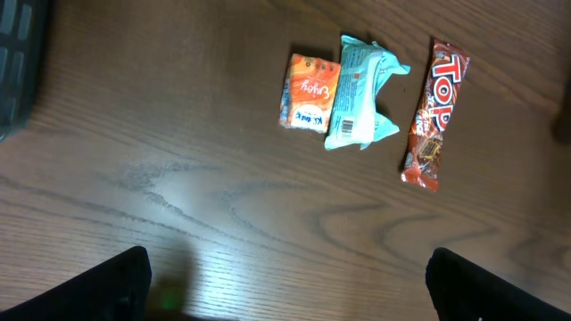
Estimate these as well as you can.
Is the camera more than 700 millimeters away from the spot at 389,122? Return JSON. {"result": false}
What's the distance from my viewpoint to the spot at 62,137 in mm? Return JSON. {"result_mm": 286}
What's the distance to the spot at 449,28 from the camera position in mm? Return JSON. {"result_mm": 358}
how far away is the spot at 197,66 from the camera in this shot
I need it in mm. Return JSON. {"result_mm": 303}
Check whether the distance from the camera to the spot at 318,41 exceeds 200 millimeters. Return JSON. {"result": true}
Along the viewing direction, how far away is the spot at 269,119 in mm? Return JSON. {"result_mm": 328}
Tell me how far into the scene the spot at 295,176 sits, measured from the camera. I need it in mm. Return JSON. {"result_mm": 346}
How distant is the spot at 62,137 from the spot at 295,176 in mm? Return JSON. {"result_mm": 245}
